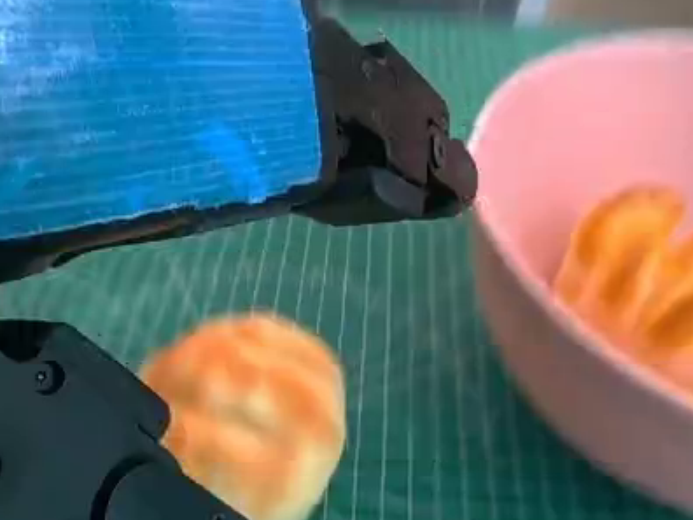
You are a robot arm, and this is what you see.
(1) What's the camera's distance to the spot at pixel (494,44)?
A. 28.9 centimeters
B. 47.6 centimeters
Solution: B. 47.6 centimeters
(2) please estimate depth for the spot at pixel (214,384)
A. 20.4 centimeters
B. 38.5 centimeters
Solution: A. 20.4 centimeters
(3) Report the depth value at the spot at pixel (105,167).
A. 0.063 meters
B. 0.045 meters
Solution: A. 0.063 meters
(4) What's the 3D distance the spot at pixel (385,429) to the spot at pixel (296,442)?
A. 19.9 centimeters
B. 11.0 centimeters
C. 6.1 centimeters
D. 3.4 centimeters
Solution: C. 6.1 centimeters
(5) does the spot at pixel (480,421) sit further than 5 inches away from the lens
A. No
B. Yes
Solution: B. Yes
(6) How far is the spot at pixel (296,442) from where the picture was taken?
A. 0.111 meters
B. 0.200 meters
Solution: B. 0.200 meters
